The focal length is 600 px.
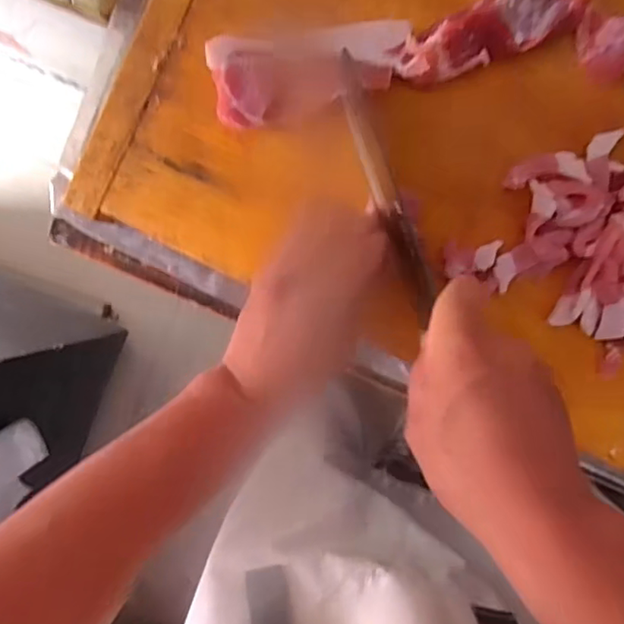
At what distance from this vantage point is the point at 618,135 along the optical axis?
0.41 meters

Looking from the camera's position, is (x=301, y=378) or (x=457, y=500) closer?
(x=457, y=500)

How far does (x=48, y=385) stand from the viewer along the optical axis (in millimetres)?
1036

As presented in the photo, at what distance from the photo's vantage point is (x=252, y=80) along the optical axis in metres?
0.40

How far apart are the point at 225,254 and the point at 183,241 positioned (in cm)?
3.4

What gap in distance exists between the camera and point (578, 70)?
0.41m

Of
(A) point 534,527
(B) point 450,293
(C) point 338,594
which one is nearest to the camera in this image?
(A) point 534,527

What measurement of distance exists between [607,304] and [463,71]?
187 millimetres

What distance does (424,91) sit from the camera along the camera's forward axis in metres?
0.41

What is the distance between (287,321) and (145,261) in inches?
7.13

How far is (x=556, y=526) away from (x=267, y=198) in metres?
0.28

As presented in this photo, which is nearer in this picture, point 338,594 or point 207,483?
point 207,483

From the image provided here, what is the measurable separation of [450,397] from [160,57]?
1.061ft

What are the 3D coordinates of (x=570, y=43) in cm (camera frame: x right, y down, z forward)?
(17.8, -18.5, 41.0)

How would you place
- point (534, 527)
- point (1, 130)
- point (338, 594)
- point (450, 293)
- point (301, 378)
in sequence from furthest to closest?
point (1, 130)
point (338, 594)
point (301, 378)
point (450, 293)
point (534, 527)

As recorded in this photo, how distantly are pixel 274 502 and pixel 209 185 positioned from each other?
364 millimetres

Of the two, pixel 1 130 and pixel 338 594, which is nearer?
pixel 338 594

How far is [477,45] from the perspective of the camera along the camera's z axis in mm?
405

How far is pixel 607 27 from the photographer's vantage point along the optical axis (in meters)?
0.40

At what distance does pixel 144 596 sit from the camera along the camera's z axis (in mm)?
1358

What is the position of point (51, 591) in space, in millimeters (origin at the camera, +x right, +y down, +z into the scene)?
(-131, 140, 298)

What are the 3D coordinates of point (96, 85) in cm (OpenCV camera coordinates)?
(-16.8, -17.7, 46.6)

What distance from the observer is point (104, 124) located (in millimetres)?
445
